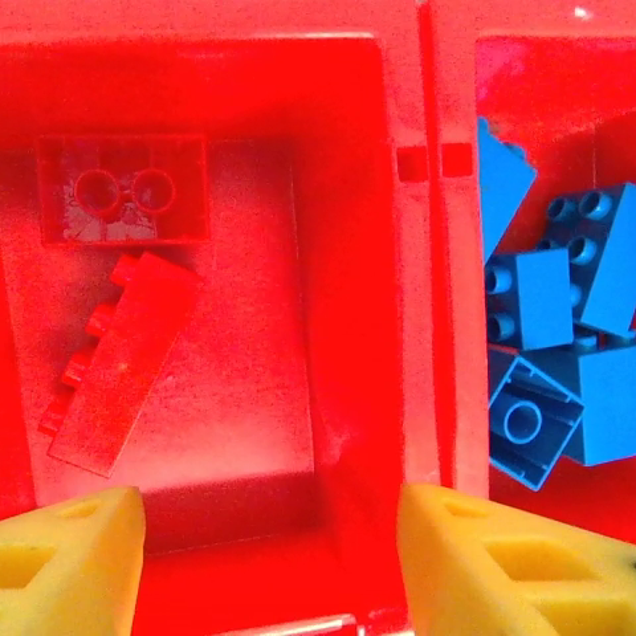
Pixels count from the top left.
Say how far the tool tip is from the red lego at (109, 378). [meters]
0.074

